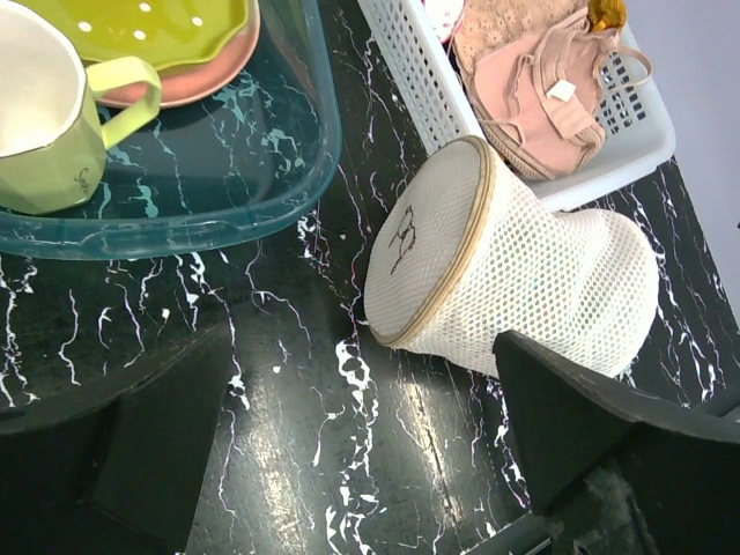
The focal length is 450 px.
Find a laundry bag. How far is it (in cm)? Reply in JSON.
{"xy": [509, 272], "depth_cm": 27.1}
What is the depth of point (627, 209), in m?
0.57
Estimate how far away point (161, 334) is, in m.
0.32
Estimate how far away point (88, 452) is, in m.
0.07
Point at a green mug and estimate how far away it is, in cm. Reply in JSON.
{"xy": [46, 116], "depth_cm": 21.3}
